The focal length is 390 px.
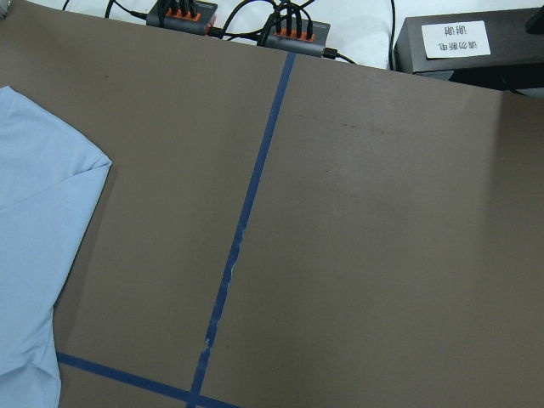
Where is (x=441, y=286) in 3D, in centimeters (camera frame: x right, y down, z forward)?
(17.4, 8.7, 40.5)

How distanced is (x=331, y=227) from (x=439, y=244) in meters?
0.115

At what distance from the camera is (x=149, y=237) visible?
43.7cm

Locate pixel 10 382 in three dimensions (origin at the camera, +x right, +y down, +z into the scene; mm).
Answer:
(-276, 189, 411)

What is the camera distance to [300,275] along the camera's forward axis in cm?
41.7

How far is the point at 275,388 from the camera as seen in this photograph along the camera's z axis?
0.393 m

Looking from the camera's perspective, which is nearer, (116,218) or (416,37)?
(116,218)

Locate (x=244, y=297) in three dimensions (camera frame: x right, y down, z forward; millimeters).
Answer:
(-30, 100, 415)

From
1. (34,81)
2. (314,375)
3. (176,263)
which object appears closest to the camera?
(314,375)

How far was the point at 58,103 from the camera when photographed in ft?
1.581

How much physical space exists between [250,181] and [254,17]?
307 mm

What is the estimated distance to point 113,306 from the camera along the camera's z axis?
16.62 inches

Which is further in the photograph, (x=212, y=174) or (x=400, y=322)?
(x=212, y=174)

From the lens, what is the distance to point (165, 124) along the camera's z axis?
1.529 feet

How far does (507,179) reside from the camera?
0.425 meters

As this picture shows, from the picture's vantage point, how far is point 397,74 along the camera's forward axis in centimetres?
46.0

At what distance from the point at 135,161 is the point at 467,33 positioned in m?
0.444

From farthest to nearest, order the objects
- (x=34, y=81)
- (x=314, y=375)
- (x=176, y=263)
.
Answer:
(x=34, y=81), (x=176, y=263), (x=314, y=375)

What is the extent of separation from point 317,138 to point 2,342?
40.3 centimetres

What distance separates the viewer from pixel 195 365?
40.3 cm

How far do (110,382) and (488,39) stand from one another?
59.8cm

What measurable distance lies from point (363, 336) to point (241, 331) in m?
0.124

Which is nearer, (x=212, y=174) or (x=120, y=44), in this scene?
(x=212, y=174)
